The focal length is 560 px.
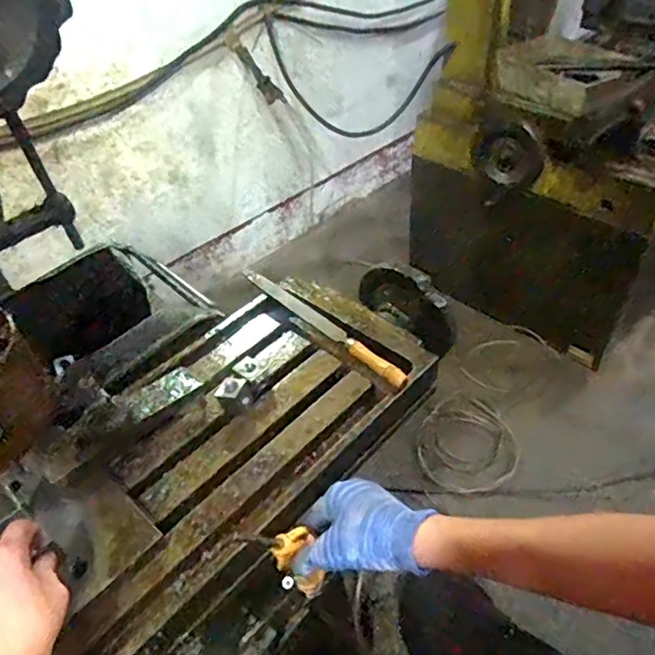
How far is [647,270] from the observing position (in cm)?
171.7

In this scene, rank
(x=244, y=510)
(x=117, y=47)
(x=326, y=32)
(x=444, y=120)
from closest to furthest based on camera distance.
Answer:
(x=244, y=510)
(x=117, y=47)
(x=444, y=120)
(x=326, y=32)

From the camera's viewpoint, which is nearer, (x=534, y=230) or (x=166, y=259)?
(x=534, y=230)

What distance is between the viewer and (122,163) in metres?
1.648

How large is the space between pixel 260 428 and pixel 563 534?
0.295 metres

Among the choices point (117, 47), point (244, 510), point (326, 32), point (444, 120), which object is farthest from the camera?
point (326, 32)

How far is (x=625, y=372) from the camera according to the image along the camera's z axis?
1.677m

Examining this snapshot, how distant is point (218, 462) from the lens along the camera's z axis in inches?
21.72

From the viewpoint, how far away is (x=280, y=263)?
2169 mm

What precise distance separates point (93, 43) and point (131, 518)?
138.3cm

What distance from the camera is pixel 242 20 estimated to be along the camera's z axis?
1616mm

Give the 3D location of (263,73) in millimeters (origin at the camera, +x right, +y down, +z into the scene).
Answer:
(-201, -801, 1751)

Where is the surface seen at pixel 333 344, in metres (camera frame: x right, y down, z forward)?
(0.007, 0.020, 0.655)

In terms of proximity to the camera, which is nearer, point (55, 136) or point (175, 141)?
point (55, 136)

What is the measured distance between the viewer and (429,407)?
1547 millimetres

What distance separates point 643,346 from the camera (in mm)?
1652

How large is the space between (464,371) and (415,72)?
1.233 m

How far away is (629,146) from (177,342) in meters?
1.162

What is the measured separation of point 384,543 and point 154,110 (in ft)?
5.020

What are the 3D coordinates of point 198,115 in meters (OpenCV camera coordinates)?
(-0.405, -0.669, 1.748)

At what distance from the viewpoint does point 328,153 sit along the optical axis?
2.214m

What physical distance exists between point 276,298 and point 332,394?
0.180 m

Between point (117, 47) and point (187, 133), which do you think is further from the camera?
point (187, 133)
